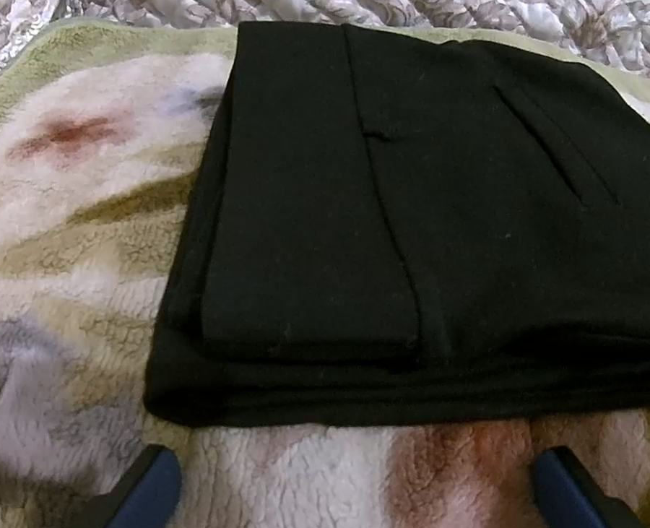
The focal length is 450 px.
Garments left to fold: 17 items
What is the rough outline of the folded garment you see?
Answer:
It is roughly rectangular, with slanted sides from this viewpoint.
How far off is the point at column 255, row 94 from whoever took this picture?
Answer:
16.6 cm
How far is the black pants at column 434, row 231 from me, looking through this camera?
Answer:
12.0 cm
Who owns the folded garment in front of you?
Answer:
I can't tell who owns it from the photo.
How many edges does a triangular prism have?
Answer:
Nine edges
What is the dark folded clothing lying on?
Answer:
It is lying on a soft, fuzzy blanket with a multicoloured pattern.
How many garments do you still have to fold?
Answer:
I still have 17 items left to fold.
